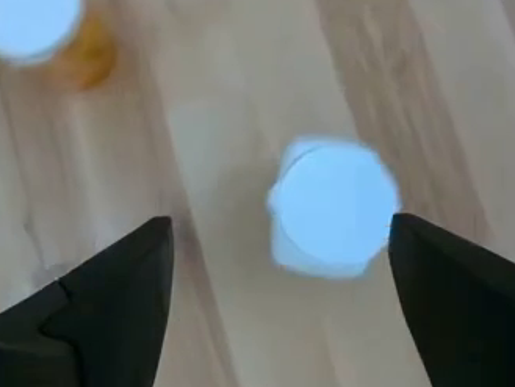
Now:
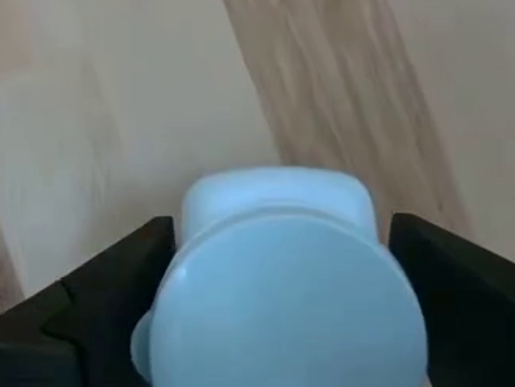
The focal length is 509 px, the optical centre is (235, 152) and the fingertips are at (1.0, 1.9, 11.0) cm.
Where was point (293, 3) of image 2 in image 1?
[377, 70]
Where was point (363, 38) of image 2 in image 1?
[419, 95]
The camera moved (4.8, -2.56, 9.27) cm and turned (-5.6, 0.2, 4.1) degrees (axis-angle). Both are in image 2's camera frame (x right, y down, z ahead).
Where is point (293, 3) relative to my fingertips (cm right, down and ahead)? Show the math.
In image 1: (377, 70)
Lens distortion: small
Corrected for the turn = (377, 70) rotated by (5.6, -0.2, -4.1) degrees = (370, 8)
Shift in x = 370 - 293 = 77 px
Pixels from centre = 370 - 235 = 135 px
Depth = (focal length × move right - pixels from centre × move ahead) / shift = (509 × 4.8 - 135 × 9.27) / 77 = (2443.2 - 1251.45) / 77 = 1191.75 / 77 = 15.5 cm
Right of the camera = (x - centre x) × depth / focal length = (293 - 235) × 15.5 / 509 = 1.8 cm
Down from the camera = (y - centre y) × depth / focal length = (3 - 152) × 15.5 / 509 = -4.5 cm
Offset = (right, down, depth) - fingertips = (1.8, -4.5, 15.5) - (1.0, 1.9, 11.0) = (0.8, -6.4, 4.5) cm
Between the fingers? no
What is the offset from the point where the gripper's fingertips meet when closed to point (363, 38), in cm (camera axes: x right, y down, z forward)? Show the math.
In image 1: (419, 95)
Lens distortion: small
Corrected for the turn = (419, 95) rotated by (5.6, -0.2, -4.1) degrees = (414, 31)
Shift in x = 414 - 363 = 51 px
Pixels from centre = 414 - 235 = 179 px
Depth = (focal length × move right - pixels from centre × move ahead) / shift = (509 × 4.8 - 179 × 9.27) / 51 = (2443.2 - 1659.33) / 51 = 783.87 / 51 = 15.4 cm
Right of the camera = (x - centre x) × depth / focal length = (363 - 235) × 15.4 / 509 = 3.9 cm
Down from the camera = (y - centre y) × depth / focal length = (38 - 152) × 15.4 / 509 = -3.4 cm
Offset = (right, down, depth) - fingertips = (3.9, -3.4, 15.4) - (1.0, 1.9, 11.0) = (2.9, -5.3, 4.4) cm
Between the fingers? no
